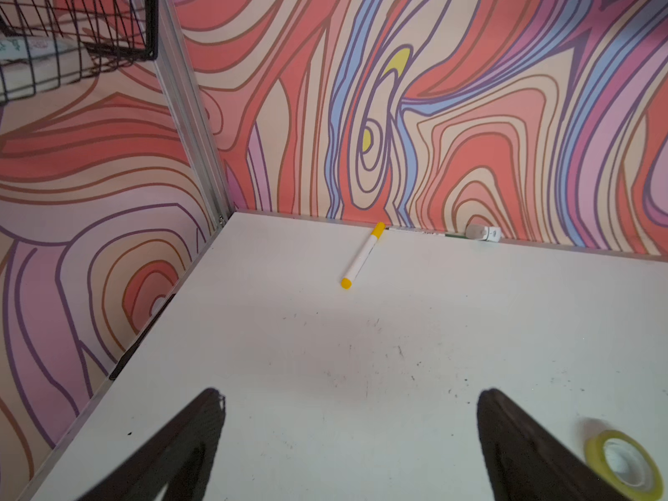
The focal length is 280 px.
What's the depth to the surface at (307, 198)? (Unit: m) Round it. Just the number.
0.50
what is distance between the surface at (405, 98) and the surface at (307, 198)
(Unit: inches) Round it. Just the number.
9
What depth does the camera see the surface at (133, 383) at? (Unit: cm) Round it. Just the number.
31
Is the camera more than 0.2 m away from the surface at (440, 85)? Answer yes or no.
Yes
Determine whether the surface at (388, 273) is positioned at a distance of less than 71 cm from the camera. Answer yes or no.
Yes
